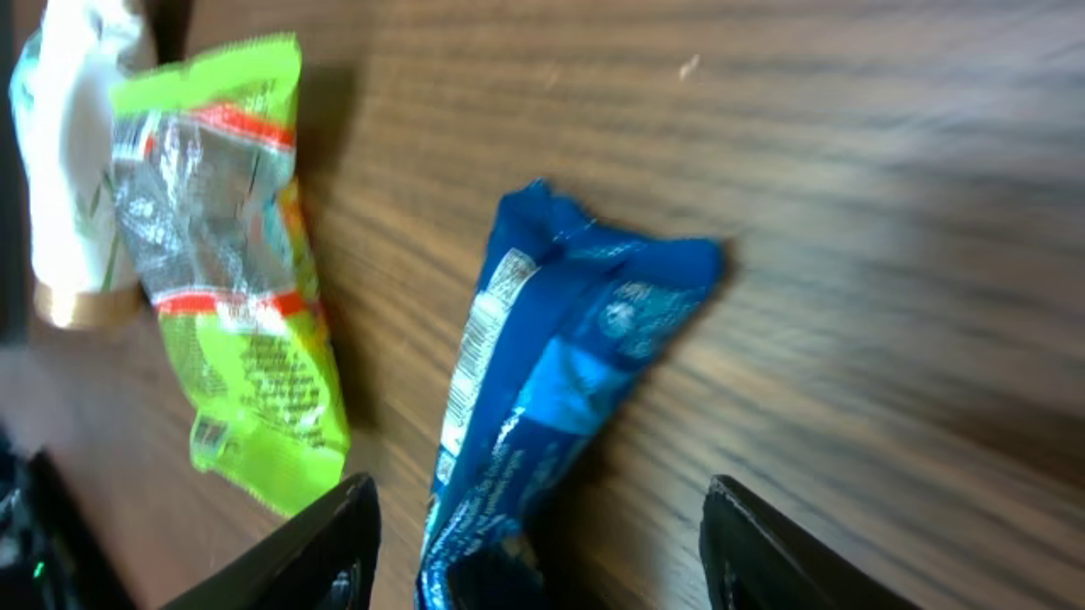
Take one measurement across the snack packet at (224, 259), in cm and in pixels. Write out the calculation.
Physical size ~ 16.7 cm
Endpoints: (199, 57), (255, 496)
Size in pixels = sqrt((255 - 199)**2 + (496 - 57)**2) = 443 px
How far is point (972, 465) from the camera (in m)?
0.105
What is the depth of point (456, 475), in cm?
13.3
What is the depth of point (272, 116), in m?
0.181
